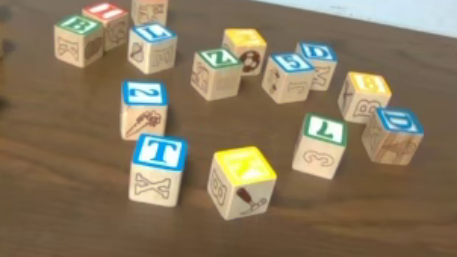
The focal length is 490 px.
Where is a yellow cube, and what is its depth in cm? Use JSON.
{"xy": [241, 171], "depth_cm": 28.6}
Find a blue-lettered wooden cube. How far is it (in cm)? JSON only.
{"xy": [156, 159], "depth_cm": 28.3}
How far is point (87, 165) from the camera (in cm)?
31.7
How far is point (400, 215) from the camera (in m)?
0.320
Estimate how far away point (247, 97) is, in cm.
40.4
